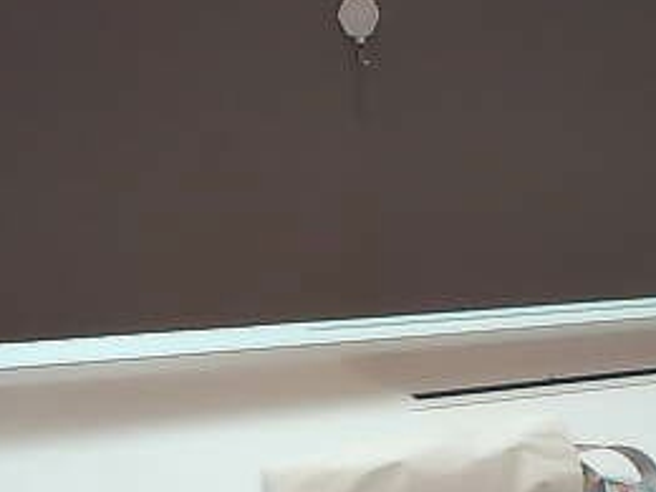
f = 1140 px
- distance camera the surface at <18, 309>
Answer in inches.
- 31.2 inches, roughly.
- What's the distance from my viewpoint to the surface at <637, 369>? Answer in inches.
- Somewhere near 33.8 inches.
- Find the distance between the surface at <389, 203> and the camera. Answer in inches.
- About 34.4 inches from the camera.
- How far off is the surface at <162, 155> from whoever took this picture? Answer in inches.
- Its depth is about 31.6 inches.
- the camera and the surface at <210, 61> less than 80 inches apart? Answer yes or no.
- Yes
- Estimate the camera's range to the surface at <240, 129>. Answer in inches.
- Around 32.2 inches.
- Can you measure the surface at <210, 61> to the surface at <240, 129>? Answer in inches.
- Just about 2.0 inches.
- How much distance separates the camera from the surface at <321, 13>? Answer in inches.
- 32.3 inches or so.
